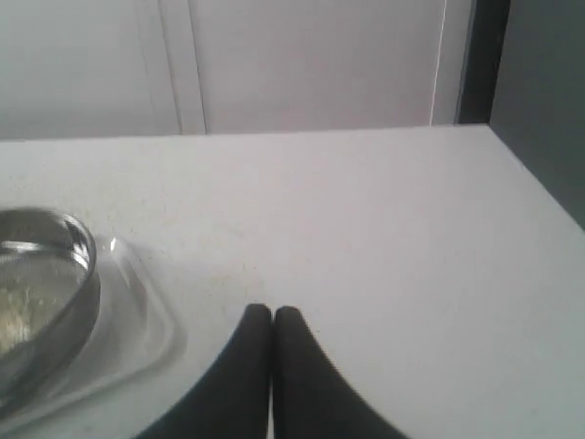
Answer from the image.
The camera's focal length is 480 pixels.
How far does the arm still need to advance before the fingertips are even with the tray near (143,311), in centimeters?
24.5 cm
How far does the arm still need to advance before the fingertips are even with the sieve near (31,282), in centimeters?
27.8 cm
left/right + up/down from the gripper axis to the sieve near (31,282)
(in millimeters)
208 mm to the left, 133 mm down
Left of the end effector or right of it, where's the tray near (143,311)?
left
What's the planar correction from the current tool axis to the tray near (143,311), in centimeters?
10.4 cm to the left, 14.3 cm down
